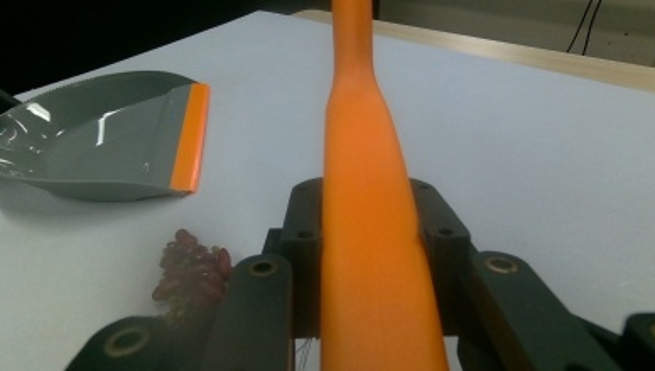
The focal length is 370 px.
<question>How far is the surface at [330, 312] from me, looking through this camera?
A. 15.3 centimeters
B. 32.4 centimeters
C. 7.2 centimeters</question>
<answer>C</answer>
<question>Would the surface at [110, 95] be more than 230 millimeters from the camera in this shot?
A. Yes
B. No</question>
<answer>A</answer>
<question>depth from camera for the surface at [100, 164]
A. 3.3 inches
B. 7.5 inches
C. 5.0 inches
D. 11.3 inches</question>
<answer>D</answer>
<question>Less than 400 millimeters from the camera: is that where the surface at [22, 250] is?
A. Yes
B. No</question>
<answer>A</answer>
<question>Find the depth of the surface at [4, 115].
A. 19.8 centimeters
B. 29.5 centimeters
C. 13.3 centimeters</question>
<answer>B</answer>
